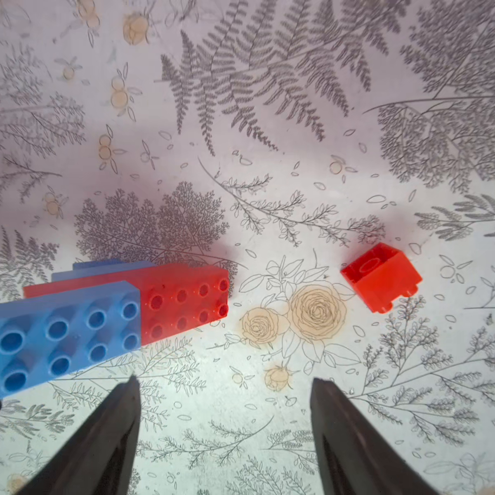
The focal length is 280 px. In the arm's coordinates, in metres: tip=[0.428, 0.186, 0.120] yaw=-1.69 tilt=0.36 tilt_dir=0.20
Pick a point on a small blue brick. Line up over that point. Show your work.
Small blue brick: pixel (50, 335)
Where the gripper would land: (248, 300)
Gap right in the image ~ -0.079 m
Gap up in the image ~ 0.013 m (as if seen from straight overhead; perspective puts the point's pixel below the landing spot)
Image right, in the arm's axes = (cos(yaw), sin(yaw)) = (cos(-1.69), sin(-1.69)) = (-0.119, -0.993)
Image up, in the arm's axes = (-sin(yaw), cos(yaw)) = (0.993, -0.119)
Move = gap right * image right + gap up * image up = -0.079 * (-0.119, -0.993) + 0.013 * (0.993, -0.119) = (0.022, 0.077) m
Target = tip + move = (0.428, 0.186) + (0.022, 0.077) = (0.450, 0.263) m
Distance to move = sqrt(0.022**2 + 0.077**2) = 0.080 m
Lined up before the move (within 0.02 m)? 0.080 >= 0.02, so no
